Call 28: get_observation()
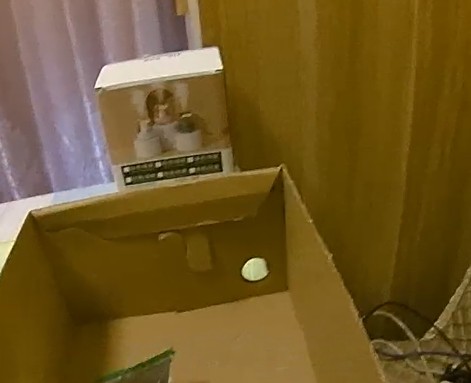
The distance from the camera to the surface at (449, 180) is 0.752 metres.
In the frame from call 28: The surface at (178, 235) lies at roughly 0.386 metres from the camera.
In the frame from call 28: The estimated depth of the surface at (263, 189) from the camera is 0.377 metres.
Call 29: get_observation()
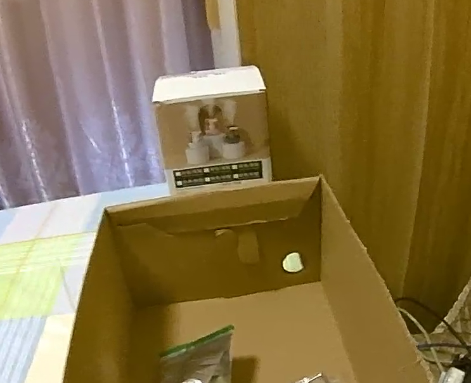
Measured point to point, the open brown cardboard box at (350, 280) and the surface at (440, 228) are 0.559 metres apart.
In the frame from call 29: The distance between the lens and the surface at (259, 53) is 0.680 metres.
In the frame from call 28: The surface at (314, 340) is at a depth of 0.341 metres.
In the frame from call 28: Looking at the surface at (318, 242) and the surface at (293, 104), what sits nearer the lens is the surface at (318, 242).
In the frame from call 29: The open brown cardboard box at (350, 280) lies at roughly 0.385 metres from the camera.
